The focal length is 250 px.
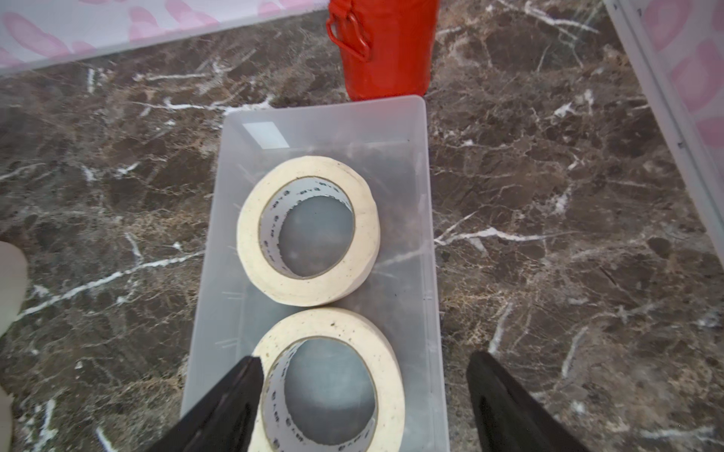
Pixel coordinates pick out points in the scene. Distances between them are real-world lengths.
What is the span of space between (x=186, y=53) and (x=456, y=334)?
43.7 cm

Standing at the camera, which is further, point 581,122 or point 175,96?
point 175,96

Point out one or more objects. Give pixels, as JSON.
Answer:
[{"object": "storage box", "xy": [322, 116]}]

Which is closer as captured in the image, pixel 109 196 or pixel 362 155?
pixel 362 155

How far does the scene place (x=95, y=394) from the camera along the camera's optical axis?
0.752 feet

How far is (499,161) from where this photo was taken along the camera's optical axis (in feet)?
0.794

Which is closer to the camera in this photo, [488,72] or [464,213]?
[464,213]

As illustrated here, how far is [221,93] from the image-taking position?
303mm

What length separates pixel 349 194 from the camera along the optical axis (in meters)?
0.207

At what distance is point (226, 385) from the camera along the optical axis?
7.5 cm

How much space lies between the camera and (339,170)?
0.699 feet

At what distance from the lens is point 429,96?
0.269 metres

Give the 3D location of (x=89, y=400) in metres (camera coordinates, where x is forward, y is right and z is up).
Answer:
(0.229, -0.244, -0.146)

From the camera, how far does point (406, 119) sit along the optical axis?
22.8 cm

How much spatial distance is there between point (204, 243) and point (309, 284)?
137mm

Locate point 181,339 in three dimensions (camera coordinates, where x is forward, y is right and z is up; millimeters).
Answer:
(233, -164, -97)

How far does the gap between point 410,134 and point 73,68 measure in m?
0.462

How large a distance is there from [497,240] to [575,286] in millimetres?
67
